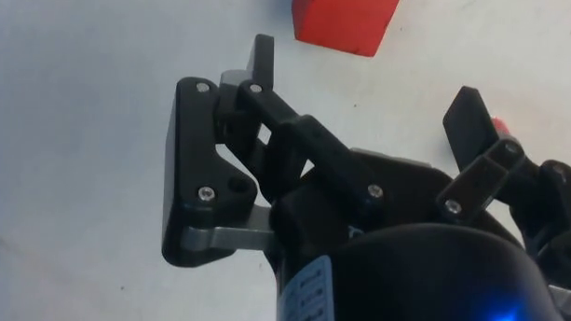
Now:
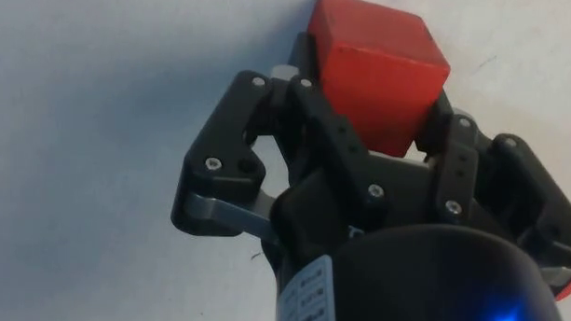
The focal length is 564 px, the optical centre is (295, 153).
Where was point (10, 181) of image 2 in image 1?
[104, 85]
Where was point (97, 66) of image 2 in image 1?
out of view
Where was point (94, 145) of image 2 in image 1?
[169, 59]
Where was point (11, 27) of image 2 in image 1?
out of view
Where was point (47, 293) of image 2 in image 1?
[120, 185]
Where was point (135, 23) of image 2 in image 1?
out of view
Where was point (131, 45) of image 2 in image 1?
out of view
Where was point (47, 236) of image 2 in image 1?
[126, 134]
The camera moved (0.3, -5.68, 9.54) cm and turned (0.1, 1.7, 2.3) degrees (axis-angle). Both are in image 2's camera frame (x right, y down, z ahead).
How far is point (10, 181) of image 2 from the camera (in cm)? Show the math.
Same point in image 1: (104, 85)
Lens distortion: small
Corrected for the turn = (104, 85) rotated by (-0.1, -1.7, -2.3) degrees = (83, 93)
Shift in y = 93 - 181 = -88 px
Pixels from centre = 93 - 153 = -60 px
Depth = (focal length * move down - pixels from centre * move ahead) / shift = (564 * (-5.68) - (-60) * 9.54) / (-88) = (-3203.52 - (-572.4)) / (-88) = -2631.12 / (-88) = 29.9 cm
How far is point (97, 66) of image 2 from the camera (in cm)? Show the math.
Same point in image 1: out of view, so can't triangulate
Depth ≈ 27.0 cm
